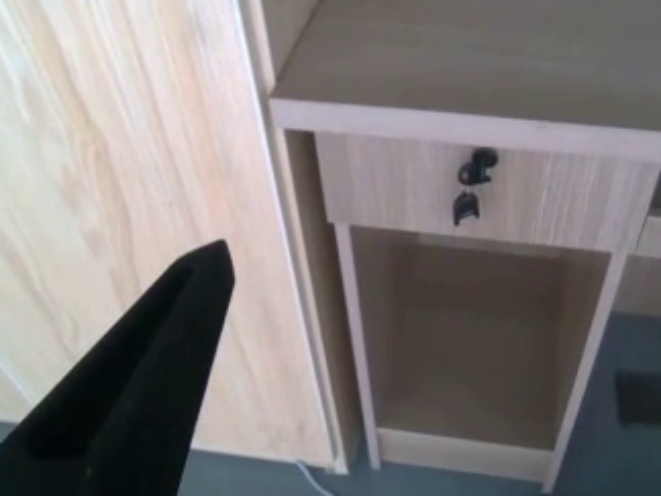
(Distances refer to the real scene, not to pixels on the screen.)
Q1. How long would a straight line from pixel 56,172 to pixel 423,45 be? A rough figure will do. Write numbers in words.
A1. Thirty-six centimetres

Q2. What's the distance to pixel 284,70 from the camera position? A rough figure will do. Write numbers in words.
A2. Fifty-eight centimetres

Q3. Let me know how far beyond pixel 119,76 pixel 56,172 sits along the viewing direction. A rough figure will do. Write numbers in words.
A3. Nine centimetres

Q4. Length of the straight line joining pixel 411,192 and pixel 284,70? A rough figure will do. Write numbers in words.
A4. Fifteen centimetres

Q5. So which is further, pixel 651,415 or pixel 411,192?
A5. Pixel 651,415

